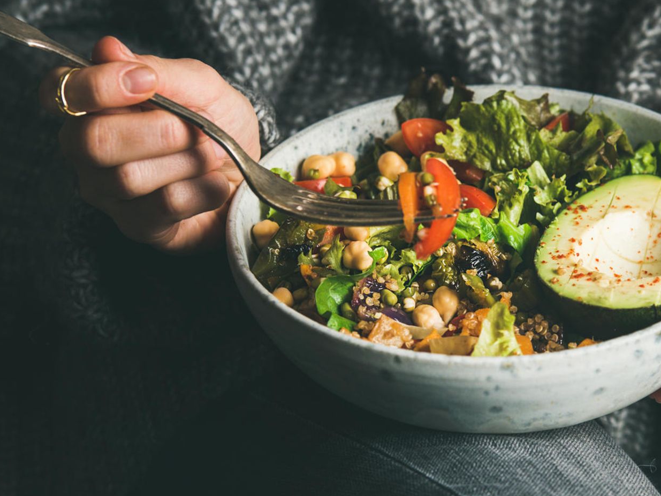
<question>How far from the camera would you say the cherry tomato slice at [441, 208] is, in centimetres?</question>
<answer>About 39.7 cm</answer>
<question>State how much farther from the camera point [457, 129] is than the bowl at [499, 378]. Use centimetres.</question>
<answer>About 10.7 cm</answer>
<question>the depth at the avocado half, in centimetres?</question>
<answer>About 40.7 cm</answer>
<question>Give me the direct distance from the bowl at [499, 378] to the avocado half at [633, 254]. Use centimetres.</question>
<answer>About 9.7 cm</answer>
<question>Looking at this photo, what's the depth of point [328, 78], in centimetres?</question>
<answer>About 56.3 cm</answer>
